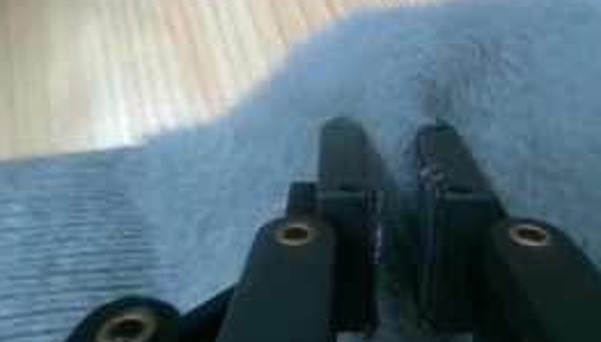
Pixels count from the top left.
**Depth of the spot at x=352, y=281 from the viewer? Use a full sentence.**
The camera sees the spot at x=352, y=281 at a depth of 79 mm.

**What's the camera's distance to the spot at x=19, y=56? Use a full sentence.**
Seen from the camera, the spot at x=19, y=56 lies at a depth of 182 mm.

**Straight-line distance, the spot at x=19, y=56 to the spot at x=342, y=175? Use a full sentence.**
The actual distance between the spot at x=19, y=56 and the spot at x=342, y=175 is close to 151 mm.

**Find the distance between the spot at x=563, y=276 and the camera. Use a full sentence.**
The depth of the spot at x=563, y=276 is 61 mm.

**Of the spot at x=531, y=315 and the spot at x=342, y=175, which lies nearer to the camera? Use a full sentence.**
Comparing the spot at x=531, y=315 with the spot at x=342, y=175, the nearer to the camera is the spot at x=531, y=315.

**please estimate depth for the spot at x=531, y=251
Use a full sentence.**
Seen from the camera, the spot at x=531, y=251 lies at a depth of 67 mm.

